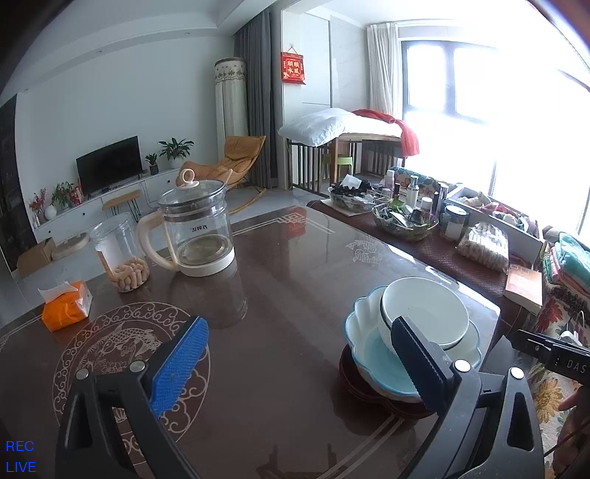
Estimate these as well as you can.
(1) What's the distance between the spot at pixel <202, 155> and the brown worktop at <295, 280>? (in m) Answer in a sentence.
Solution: They're about 2.77 metres apart.
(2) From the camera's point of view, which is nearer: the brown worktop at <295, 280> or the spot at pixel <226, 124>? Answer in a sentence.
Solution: The brown worktop at <295, 280> is closer.
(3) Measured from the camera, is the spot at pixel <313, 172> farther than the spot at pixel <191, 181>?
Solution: Yes.
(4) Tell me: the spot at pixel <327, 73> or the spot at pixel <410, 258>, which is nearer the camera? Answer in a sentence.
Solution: I'd say the spot at pixel <410, 258>.
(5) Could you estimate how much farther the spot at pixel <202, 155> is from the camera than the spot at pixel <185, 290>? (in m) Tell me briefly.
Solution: Looks like 2.13 metres.
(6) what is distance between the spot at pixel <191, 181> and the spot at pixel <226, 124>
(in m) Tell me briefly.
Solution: Roughly 2.47 metres.
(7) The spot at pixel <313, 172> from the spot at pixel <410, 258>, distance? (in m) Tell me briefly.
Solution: approx 2.03 metres
